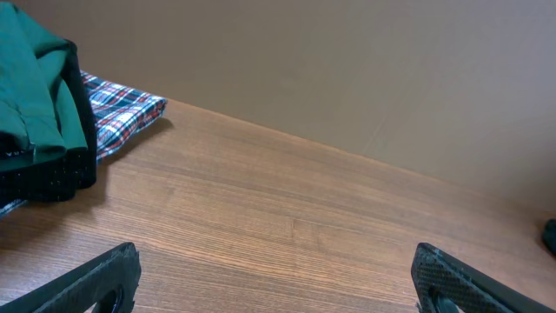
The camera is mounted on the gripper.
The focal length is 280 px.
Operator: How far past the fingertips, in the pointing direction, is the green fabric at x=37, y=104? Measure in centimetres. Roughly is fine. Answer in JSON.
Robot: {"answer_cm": 19}
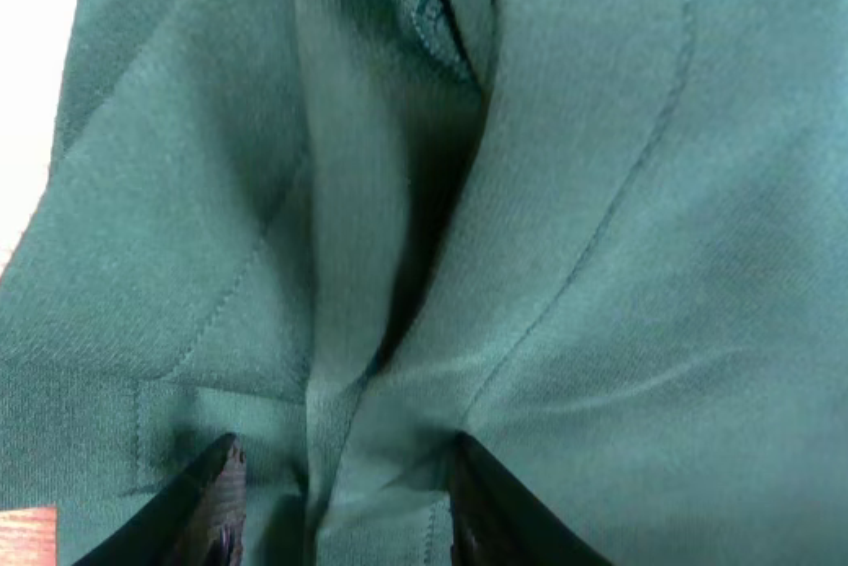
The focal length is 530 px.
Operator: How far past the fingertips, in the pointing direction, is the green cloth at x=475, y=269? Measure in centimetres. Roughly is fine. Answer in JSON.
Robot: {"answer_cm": 1}
